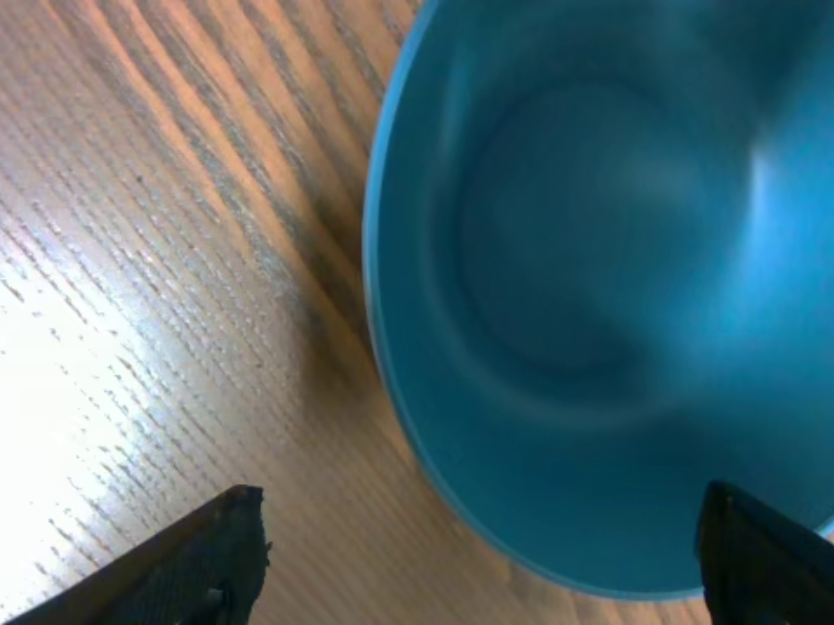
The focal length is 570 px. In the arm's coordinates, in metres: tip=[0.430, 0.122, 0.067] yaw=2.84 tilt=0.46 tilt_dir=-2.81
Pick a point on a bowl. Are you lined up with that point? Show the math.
Bowl: pixel (683, 193)
Spot straight below the gripper: (430, 465)
Offset right in the picture ≈ 0.105 m
Offset up in the picture ≈ 0.055 m
Picture right, in the arm's axes = (cos(yaw), sin(yaw)) = (cos(2.84), sin(2.84)) = (-0.955, 0.297)
Picture up, in the arm's axes = (-sin(yaw), cos(yaw)) = (-0.297, -0.955)
Move = offset right × picture right + offset up × picture up = 0.105 × (-0.955, 0.297) + 0.055 × (-0.297, -0.955) = (-0.117, -0.021) m
New position = tip + move = (0.430, 0.122) + (-0.117, -0.021) = (0.313, 0.101) m
Distance to move = √((-0.117)² + (-0.021)²) = 0.119 m
Lined up (within 0.02 m)? 0.119 ≥ 0.02, so no
